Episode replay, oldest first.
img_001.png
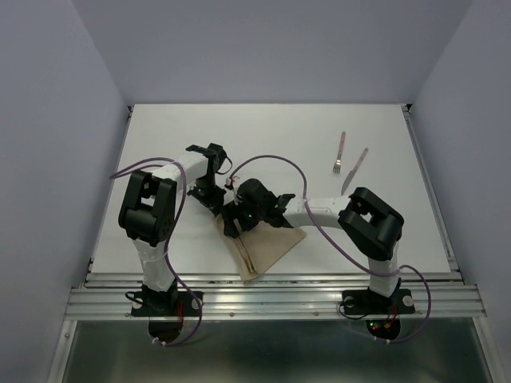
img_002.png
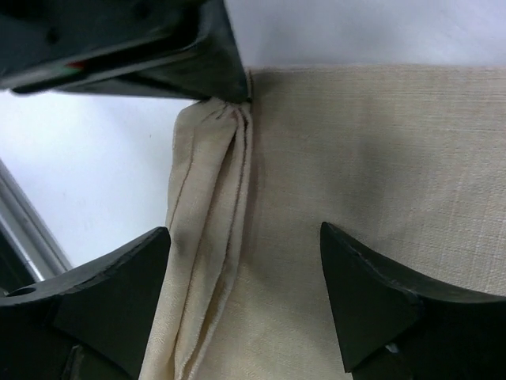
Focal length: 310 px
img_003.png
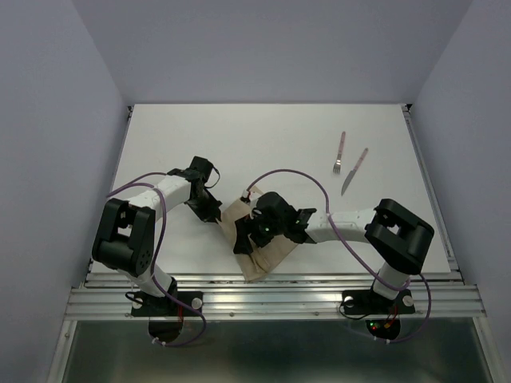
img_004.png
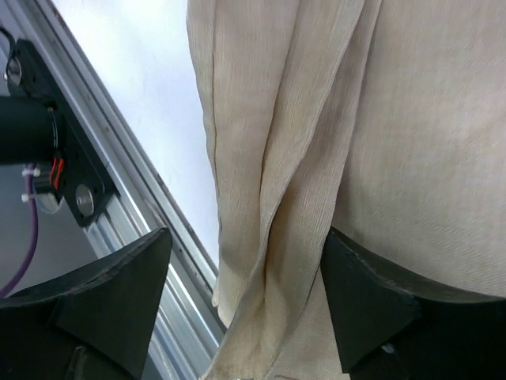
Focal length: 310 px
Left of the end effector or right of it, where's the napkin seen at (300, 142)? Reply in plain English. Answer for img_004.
For alignment with the napkin seen at (300, 142), the direction of travel is right.

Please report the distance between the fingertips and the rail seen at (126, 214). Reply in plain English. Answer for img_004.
From the fingertips, the distance to the rail seen at (126, 214) comes to 15.3 centimeters.

